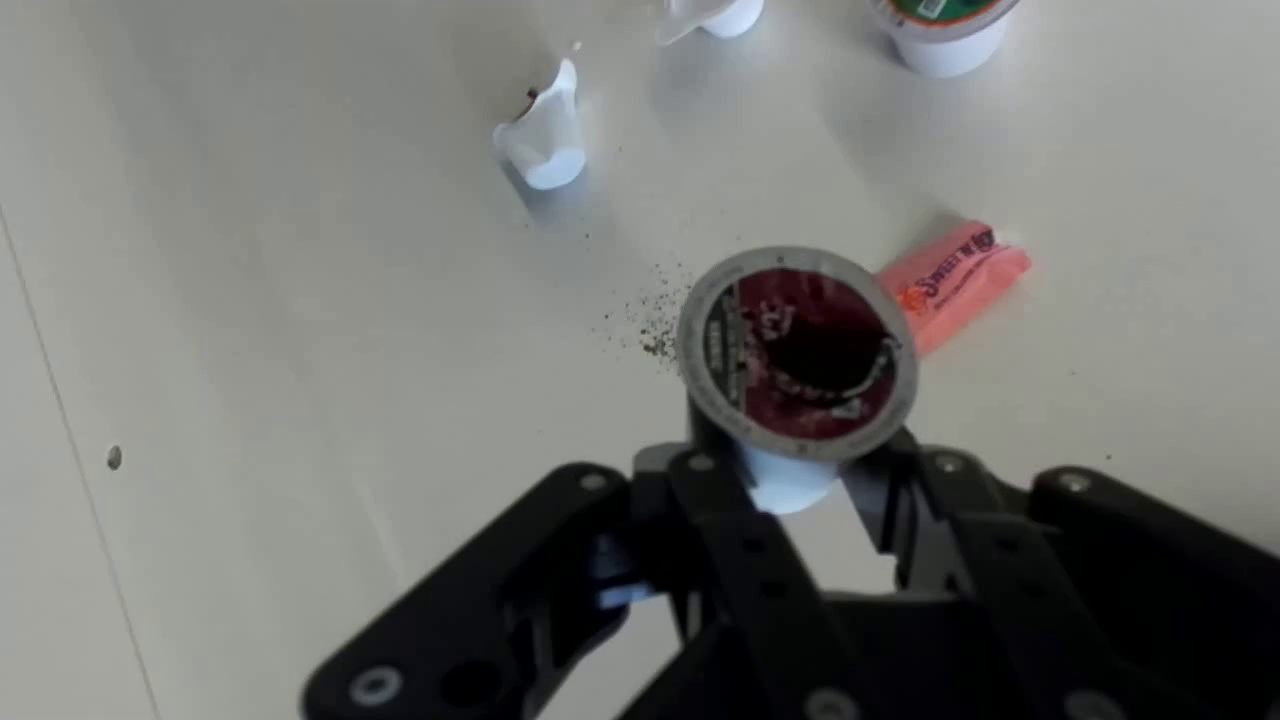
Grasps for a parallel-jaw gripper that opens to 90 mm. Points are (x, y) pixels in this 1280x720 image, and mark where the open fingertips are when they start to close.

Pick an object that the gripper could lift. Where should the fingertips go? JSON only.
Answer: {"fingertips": [[524, 89], [601, 179]]}

